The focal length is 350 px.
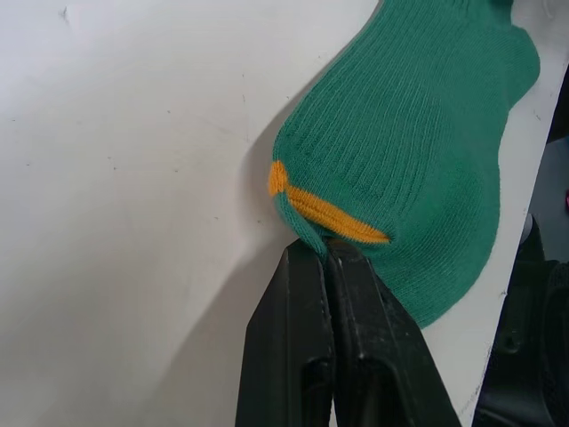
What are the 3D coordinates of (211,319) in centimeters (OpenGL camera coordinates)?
(-1.7, -2.5, -8.3)

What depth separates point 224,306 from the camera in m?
0.085

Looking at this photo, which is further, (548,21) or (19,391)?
(548,21)

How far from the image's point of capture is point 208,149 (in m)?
0.094

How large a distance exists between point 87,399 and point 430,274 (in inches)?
3.74

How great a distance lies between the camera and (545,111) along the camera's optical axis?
0.178m

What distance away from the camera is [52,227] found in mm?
75

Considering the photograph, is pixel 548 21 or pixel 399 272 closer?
pixel 399 272

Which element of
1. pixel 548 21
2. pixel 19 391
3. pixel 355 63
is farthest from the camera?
pixel 548 21

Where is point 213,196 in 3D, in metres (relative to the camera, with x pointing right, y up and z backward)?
(-0.018, 0.004, -0.091)

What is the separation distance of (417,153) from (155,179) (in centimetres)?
8.4

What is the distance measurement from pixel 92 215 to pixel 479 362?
0.416ft

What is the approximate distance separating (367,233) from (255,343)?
0.166 ft

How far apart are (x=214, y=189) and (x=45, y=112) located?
0.042 meters

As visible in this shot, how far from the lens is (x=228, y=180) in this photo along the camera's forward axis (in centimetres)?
9.3

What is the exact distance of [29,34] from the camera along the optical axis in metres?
0.082

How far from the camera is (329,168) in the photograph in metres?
0.102

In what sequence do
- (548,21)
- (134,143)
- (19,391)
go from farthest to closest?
(548,21), (134,143), (19,391)

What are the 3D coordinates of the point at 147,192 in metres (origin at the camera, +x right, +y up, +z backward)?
(-0.033, 0.005, -0.085)

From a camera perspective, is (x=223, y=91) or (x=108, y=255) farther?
(x=223, y=91)

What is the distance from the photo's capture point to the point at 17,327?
0.068 metres

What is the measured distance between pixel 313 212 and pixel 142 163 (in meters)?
0.045

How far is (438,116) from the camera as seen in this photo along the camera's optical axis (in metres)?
0.129
